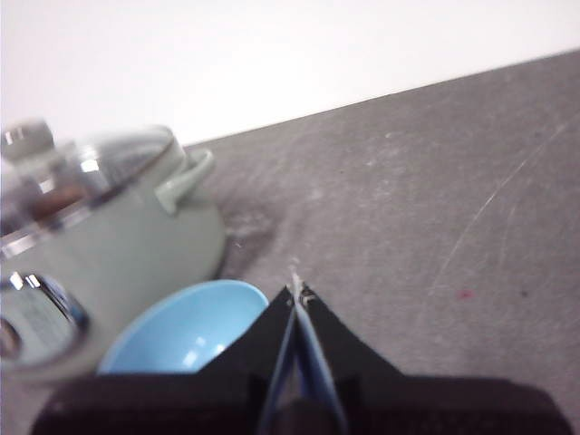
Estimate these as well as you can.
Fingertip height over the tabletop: 14 cm
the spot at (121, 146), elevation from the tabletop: 13 cm
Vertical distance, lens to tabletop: 22 cm
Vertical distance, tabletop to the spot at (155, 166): 13 cm
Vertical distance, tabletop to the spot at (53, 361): 5 cm
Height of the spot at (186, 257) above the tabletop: 6 cm
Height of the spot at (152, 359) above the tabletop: 3 cm
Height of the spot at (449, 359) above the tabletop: 0 cm
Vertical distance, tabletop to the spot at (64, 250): 12 cm
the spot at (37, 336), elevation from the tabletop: 7 cm
